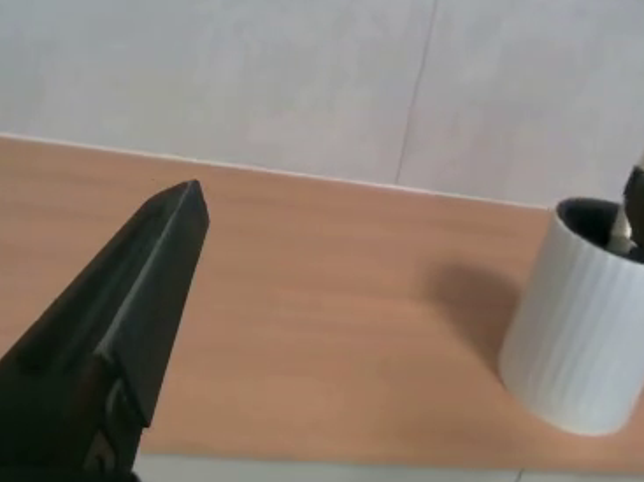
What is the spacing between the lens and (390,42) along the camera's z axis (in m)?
0.902

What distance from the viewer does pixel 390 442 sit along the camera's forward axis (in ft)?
1.665

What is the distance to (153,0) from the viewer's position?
866 millimetres

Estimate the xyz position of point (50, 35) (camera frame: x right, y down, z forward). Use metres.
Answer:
(-0.403, -0.307, 0.889)

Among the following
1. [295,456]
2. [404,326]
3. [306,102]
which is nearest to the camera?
[295,456]

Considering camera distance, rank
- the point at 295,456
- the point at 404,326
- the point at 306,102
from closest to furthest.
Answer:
the point at 295,456 → the point at 404,326 → the point at 306,102

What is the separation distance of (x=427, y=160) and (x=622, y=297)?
57.4cm

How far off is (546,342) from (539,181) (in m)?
0.580

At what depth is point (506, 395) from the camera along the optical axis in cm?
57.8

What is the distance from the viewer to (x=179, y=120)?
960mm

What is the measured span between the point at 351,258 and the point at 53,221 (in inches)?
14.94

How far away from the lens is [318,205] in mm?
911

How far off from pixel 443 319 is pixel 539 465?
20.7cm

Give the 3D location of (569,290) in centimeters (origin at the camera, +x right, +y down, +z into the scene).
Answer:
(22.2, 4.4, 50.0)

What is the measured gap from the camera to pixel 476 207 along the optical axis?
1.017m

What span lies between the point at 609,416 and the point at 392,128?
0.592 meters

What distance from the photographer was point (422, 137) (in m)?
0.987

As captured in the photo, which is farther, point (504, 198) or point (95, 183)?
point (504, 198)

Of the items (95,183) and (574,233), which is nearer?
(574,233)

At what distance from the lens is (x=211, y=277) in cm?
69.0

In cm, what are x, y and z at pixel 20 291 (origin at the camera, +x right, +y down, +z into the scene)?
(-30.7, 5.1, 62.2)

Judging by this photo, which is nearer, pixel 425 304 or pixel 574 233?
pixel 574 233

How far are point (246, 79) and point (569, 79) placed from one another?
0.539m
